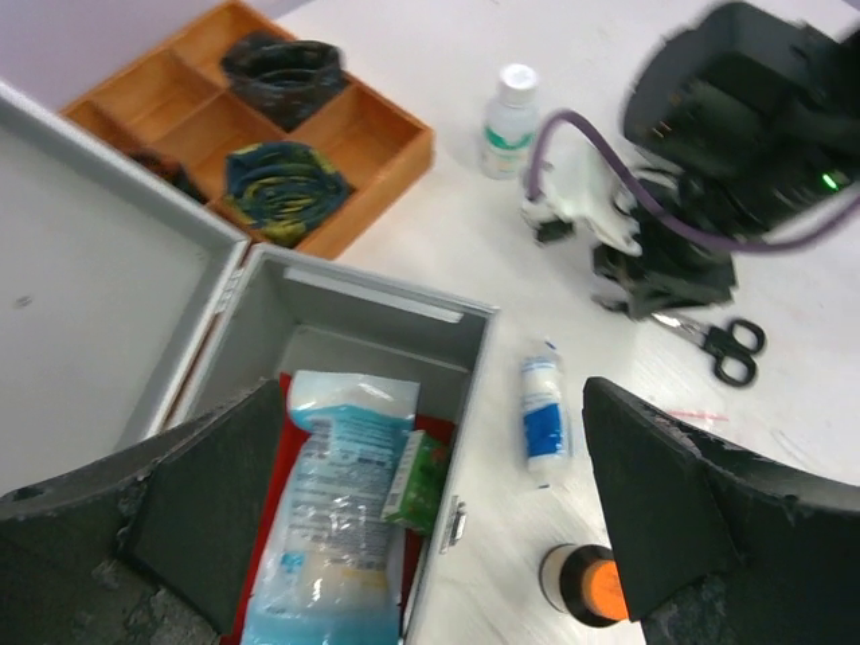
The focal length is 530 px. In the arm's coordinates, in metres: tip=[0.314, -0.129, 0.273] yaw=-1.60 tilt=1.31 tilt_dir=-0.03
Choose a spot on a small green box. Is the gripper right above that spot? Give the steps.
Small green box: at (413, 500)
Where the gripper would land: (434, 485)
Offset right in the image ≈ -0.014 m
Offset up in the image ≈ -0.010 m
Image right, in the arm's axes = (cos(yaw), sin(yaw)) = (cos(-1.60), sin(-1.60)) = (-0.029, -1.000)
Image up, in the arm's axes = (-sin(yaw), cos(yaw)) = (1.000, -0.029)
Move = offset right × image right + offset up × image up = -0.014 × (-0.029, -1.000) + (-0.010) × (1.000, -0.029) = (-0.010, 0.014) m
New position = tip + move = (0.314, -0.129) + (-0.010, 0.014) = (0.304, -0.115) m
Distance to move = √((-0.010)² + 0.014²) = 0.017 m
Lined up (within 0.02 m)? 0.017 < 0.02, so yes
